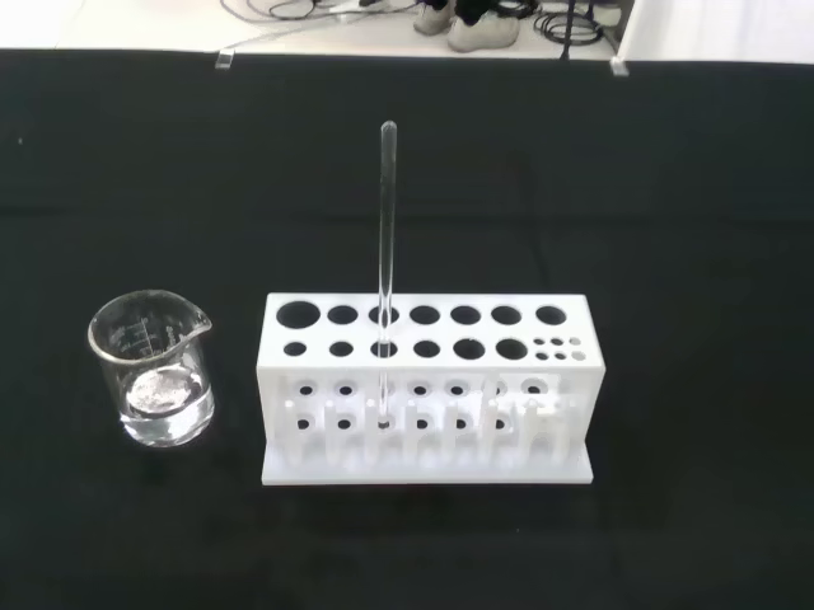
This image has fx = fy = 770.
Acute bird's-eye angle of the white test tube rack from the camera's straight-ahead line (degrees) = 87
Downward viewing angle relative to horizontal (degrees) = 44
